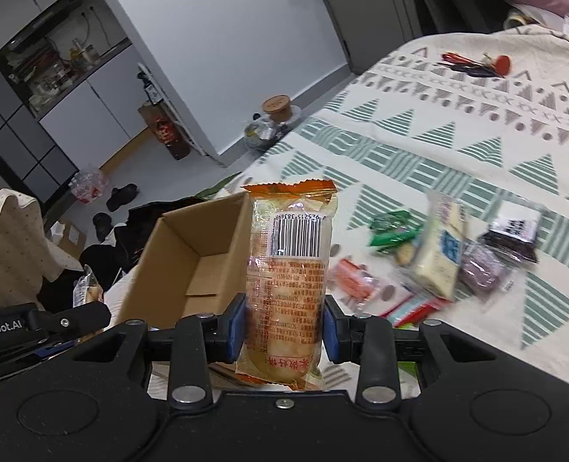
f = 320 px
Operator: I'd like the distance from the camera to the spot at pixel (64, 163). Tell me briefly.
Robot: The spot at pixel (64, 163) is at a depth of 245.4 cm.
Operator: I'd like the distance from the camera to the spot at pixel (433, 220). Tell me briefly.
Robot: The spot at pixel (433, 220) is at a depth of 28.1 cm.
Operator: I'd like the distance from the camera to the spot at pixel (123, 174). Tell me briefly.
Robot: The spot at pixel (123, 174) is at a depth of 210.6 cm.
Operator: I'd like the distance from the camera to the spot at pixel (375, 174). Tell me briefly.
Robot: The spot at pixel (375, 174) is at a depth of 43.5 cm.
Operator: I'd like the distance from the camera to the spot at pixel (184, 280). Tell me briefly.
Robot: The spot at pixel (184, 280) is at a depth of 44.1 cm.
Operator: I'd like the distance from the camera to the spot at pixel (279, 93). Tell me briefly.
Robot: The spot at pixel (279, 93) is at a depth of 151.2 cm.
